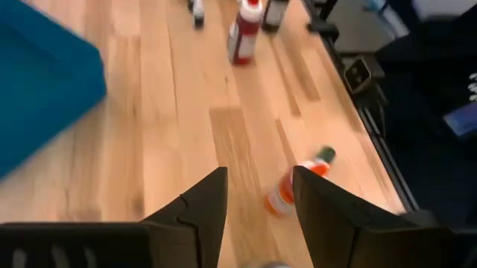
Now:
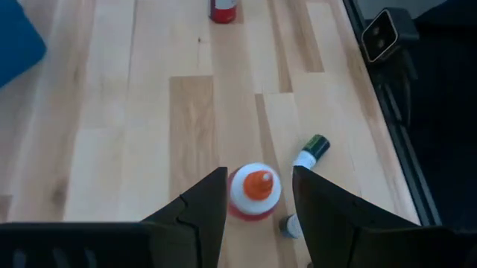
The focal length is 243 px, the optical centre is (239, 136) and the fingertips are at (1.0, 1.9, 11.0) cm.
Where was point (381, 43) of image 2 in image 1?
[359, 79]
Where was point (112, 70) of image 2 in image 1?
[163, 105]
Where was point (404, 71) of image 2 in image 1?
[378, 99]
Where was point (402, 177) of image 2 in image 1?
[388, 177]
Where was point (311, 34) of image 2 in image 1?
[307, 73]
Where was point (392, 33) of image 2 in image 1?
[366, 72]
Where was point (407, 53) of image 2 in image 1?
[378, 86]
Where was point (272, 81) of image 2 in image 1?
[285, 109]
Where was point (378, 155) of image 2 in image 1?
[368, 159]
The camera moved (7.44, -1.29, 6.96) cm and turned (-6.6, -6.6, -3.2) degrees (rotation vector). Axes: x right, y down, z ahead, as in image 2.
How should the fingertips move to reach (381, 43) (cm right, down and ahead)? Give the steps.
Same point in image 1: (359, 79)
Lens distortion: small
Corrected for the turn = (359, 79) rotated by (6.6, 6.6, 3.2) degrees = (405, 52)
Shift in x = 405 - 381 = 24 px
Pixels from centre = 405 - 239 = 166 px
Depth = (focal length * move right - pixels from centre * move ahead) / shift = (243 * 7.44 - 166 * 6.96) / 24 = (1807.92 - 1155.36) / 24 = 652.56 / 24 = 27.2 cm
Right of the camera ~ 16.1 cm
Down from the camera ~ -10.5 cm
Offset = (right, down, depth) - fingertips = (16.1, -10.5, 27.2) - (1.0, 1.9, 11.0) = (15.1, -12.4, 16.2) cm
If I closed now, would that point be between the fingertips? no
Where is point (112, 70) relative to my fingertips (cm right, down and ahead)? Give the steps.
Same point in image 1: (163, 105)
Lens distortion: small
Corrected for the turn = (163, 105) rotated by (6.6, 6.6, 3.2) degrees = (194, 74)
Shift in x = 194 - 112 = 82 px
Pixels from centre = 194 - 239 = -45 px
Depth = (focal length * move right - pixels from centre * move ahead) / shift = (243 * 7.44 - (-45) * 6.96) / 82 = (1807.92 - (-313.2)) / 82 = 2121.12 / 82 = 25.9 cm
Right of the camera ~ -13.7 cm
Down from the camera ~ -7.1 cm
Offset = (right, down, depth) - fingertips = (-13.7, -7.1, 25.9) - (1.0, 1.9, 11.0) = (-14.7, -9.0, 14.9) cm
If I closed now, would that point be between the fingertips? no
